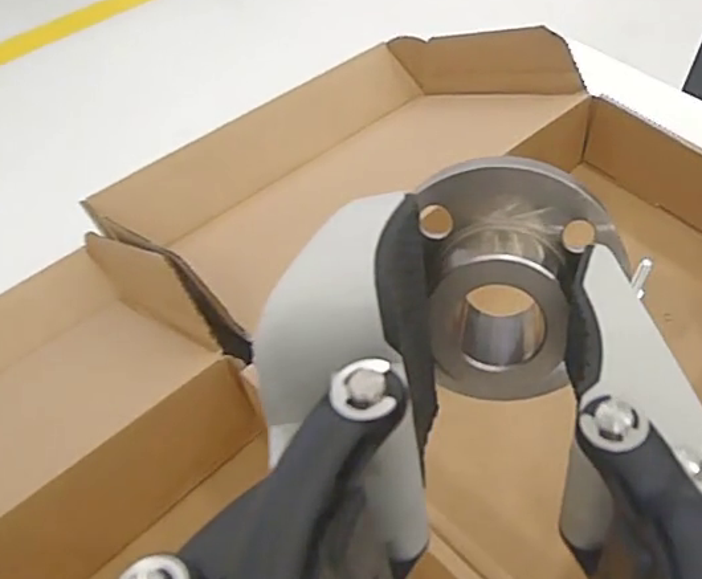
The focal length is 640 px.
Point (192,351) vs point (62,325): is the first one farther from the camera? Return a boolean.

False

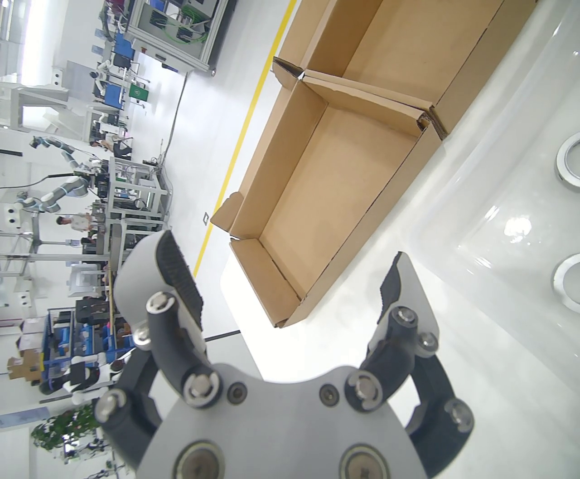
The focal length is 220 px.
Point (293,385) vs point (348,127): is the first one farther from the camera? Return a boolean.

False

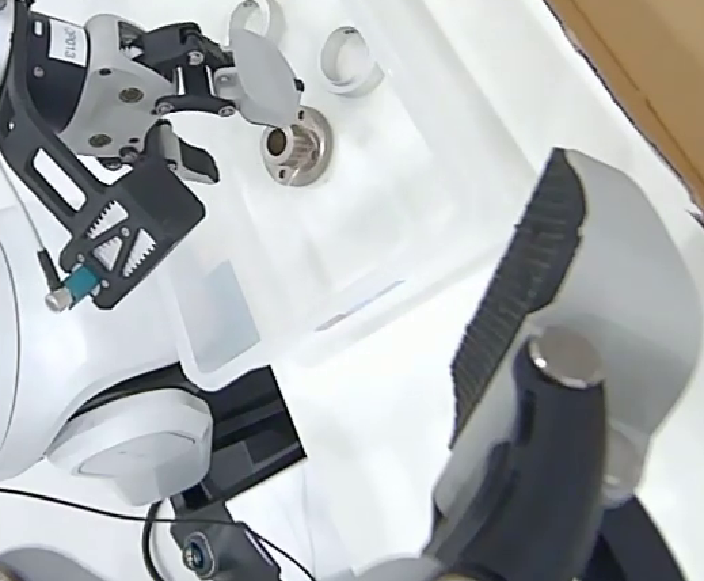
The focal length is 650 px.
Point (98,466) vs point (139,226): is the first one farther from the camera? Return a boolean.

True

